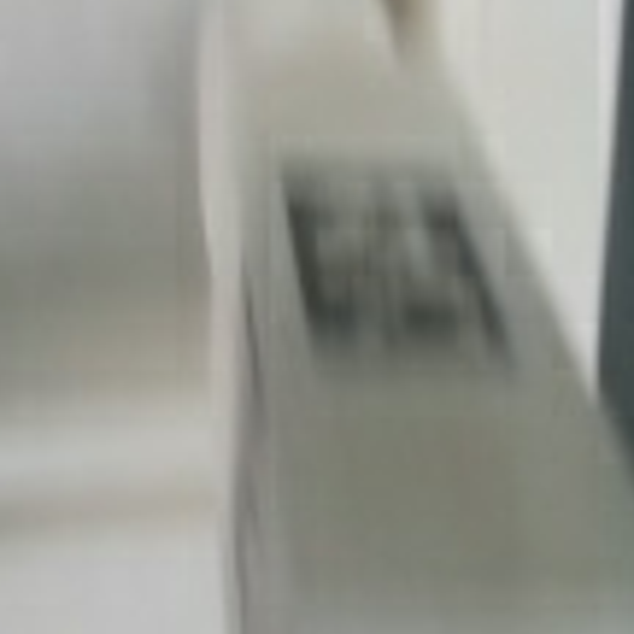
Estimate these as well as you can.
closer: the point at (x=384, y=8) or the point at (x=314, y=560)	The point at (x=314, y=560).
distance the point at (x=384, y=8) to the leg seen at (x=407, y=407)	79 mm.
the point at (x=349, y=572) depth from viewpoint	75 mm.
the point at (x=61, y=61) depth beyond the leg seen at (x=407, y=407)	67 mm.
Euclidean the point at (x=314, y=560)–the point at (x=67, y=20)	95 mm.
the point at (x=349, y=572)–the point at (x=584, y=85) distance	80 mm.
